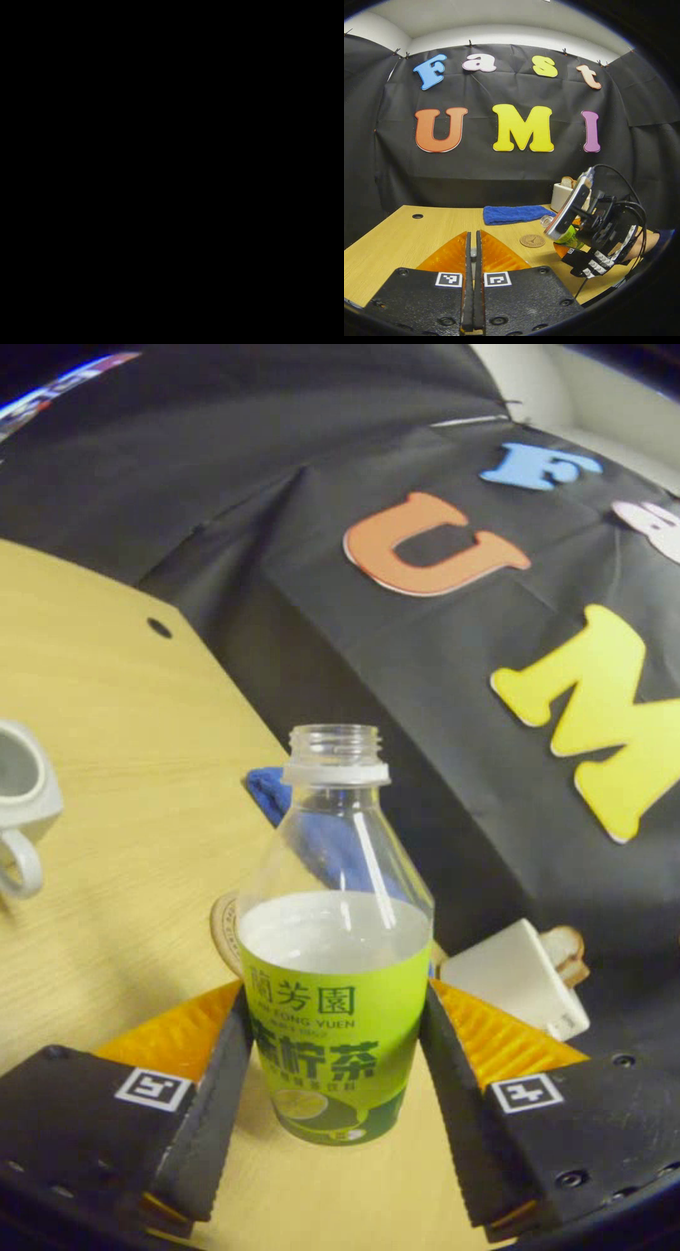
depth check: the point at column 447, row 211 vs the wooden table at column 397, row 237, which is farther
The point at column 447, row 211
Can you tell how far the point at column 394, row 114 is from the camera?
625 mm
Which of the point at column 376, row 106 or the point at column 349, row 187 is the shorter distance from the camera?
The point at column 349, row 187
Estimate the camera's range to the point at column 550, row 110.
802 mm
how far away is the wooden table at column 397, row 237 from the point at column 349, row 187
457 mm
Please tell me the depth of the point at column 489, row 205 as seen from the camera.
750 mm
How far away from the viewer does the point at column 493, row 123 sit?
752 mm
